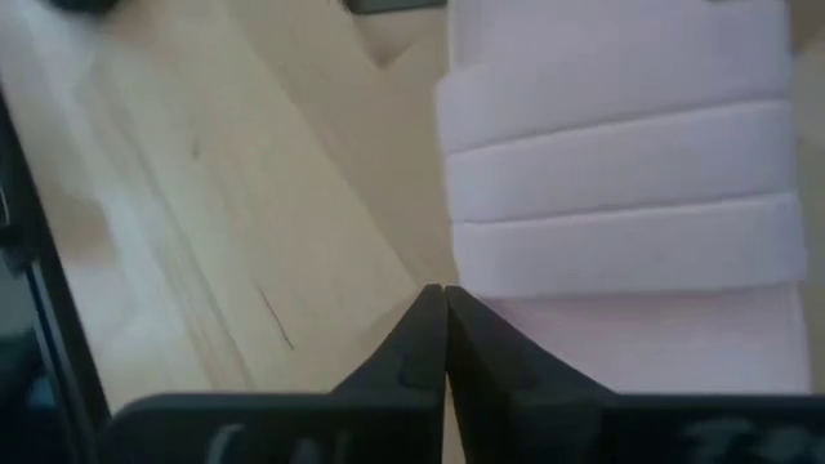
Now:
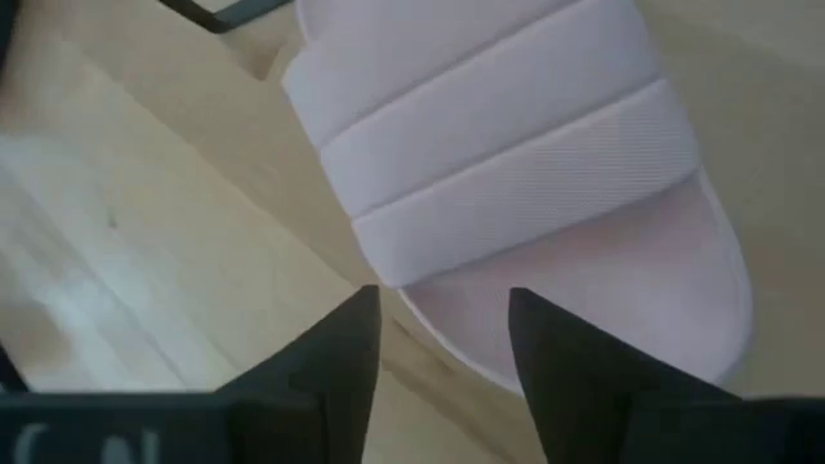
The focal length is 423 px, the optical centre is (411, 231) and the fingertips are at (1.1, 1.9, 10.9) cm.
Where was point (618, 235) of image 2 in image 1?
[689, 311]
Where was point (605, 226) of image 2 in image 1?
[680, 300]
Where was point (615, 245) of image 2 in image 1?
[684, 320]
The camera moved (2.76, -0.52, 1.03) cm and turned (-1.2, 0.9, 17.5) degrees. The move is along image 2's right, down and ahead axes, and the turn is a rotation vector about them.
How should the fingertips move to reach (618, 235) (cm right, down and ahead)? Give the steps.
In image 1: (689, 311)
Lens distortion: small
Without the rotation = (689, 311) rotated by (1.2, -0.9, -17.5) degrees = (689, 216)
Shift in x = 689 - 618 = 71 px
Pixels from centre = 689 - 411 = 278 px
Depth = (focal length * move right - pixels from centre * move ahead) / shift = (423 * 2.76 - 278 * 1.03) / 71 = (1167.48 - 286.34) / 71 = 881.14 / 71 = 12.4 cm
Right of the camera = (x - centre x) * depth / focal length = (618 - 411) * 12.4 / 423 = 6.1 cm
Down from the camera = (y - centre y) * depth / focal length = (235 - 231) * 12.4 / 423 = 0.1 cm
Offset = (right, down, depth) - fingertips = (6.1, 0.1, 12.4) - (1.1, 1.9, 10.9) = (5.0, -1.8, 1.5) cm
Would the fingertips close on that exact spot? no
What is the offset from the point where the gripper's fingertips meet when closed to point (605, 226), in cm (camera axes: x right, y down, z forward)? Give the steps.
In image 1: (680, 300)
Lens distortion: small
Without the rotation = (680, 300) rotated by (1.2, -0.9, -17.5) degrees = (677, 208)
Shift in x = 677 - 605 = 72 px
Pixels from centre = 677 - 411 = 266 px
Depth = (focal length * move right - pixels from centre * move ahead) / shift = (423 * 2.76 - 266 * 1.03) / 72 = (1167.48 - 273.98) / 72 = 893.5 / 72 = 12.4 cm
Right of the camera = (x - centre x) * depth / focal length = (605 - 411) * 12.4 / 423 = 5.7 cm
Down from the camera = (y - centre y) * depth / focal length = (226 - 231) * 12.4 / 423 = -0.1 cm
Offset = (right, down, depth) - fingertips = (5.7, -0.1, 12.4) - (1.1, 1.9, 10.9) = (4.6, -2.0, 1.5) cm
Would the fingertips close on that exact spot? no
